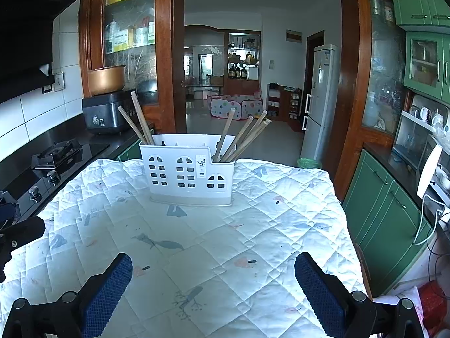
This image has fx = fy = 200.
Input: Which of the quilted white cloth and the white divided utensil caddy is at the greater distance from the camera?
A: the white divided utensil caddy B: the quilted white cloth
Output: A: the white divided utensil caddy
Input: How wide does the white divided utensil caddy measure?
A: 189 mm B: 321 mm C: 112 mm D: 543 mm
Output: A: 189 mm
